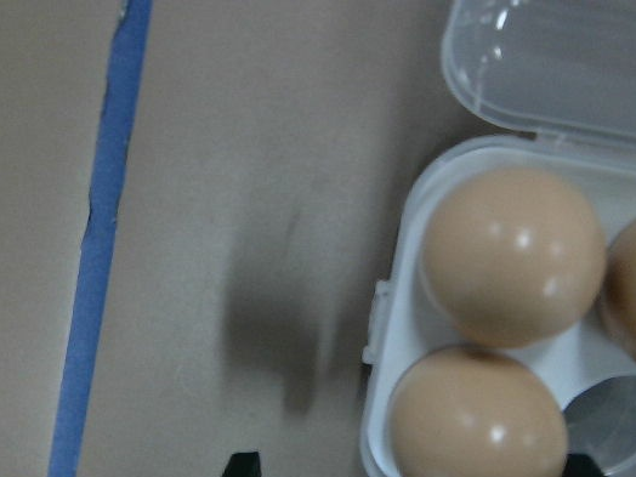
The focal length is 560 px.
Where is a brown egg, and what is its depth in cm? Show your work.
Pixel: (478, 431)
Opposite edges: (391, 414), (563, 461)
Apparent span = sqrt((563 - 391)**2 + (461 - 414)**2) = 178 px
True span ~ 4.3 cm
Depth = focal length * true span / apparent span = 560 * 4.3 / 178 = 13.5 cm
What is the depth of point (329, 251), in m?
0.181
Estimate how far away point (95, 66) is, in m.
0.173
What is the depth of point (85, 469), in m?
0.200
